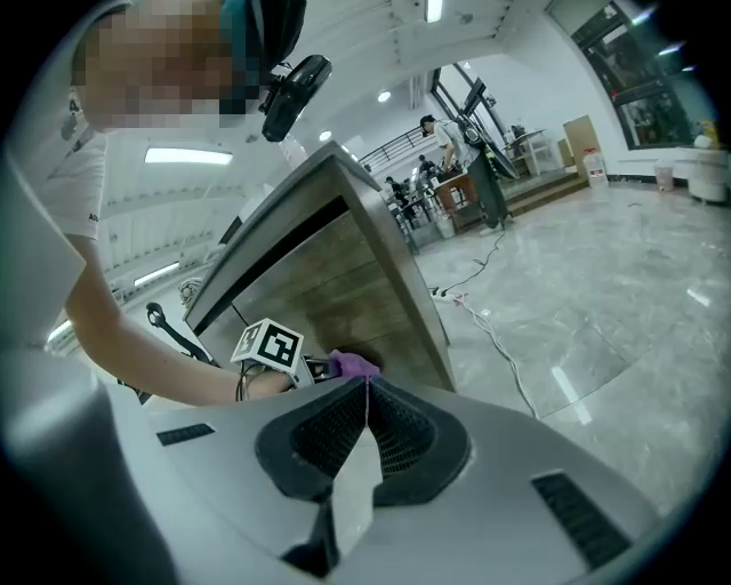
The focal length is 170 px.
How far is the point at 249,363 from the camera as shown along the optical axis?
0.20m

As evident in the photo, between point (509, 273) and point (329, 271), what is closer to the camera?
point (329, 271)

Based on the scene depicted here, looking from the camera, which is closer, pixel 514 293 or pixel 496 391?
pixel 496 391

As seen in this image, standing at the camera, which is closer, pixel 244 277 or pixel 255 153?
pixel 244 277

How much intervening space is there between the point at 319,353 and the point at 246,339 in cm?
16.6

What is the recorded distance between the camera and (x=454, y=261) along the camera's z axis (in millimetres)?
1569

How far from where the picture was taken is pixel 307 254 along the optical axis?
0.26 metres

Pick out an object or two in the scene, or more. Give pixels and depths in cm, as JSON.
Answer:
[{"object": "cloth", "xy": [356, 363], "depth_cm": 30.5}, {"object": "power strip", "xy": [457, 301], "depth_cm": 100.6}, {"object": "cabinet", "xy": [342, 281], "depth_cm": 26.8}]

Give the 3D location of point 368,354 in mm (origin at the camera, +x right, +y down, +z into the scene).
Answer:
(4, 125, 323)

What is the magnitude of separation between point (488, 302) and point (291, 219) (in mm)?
1010

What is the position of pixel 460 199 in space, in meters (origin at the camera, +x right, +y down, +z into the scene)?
(1.380, -1.330, 2.164)

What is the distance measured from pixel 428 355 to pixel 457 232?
2614mm

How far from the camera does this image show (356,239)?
0.23 m

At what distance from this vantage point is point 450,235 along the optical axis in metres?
2.40

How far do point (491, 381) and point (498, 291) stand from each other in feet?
1.90

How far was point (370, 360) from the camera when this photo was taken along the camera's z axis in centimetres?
32.8

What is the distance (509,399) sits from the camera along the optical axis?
1.313ft

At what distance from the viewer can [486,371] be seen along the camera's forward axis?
53.5 centimetres
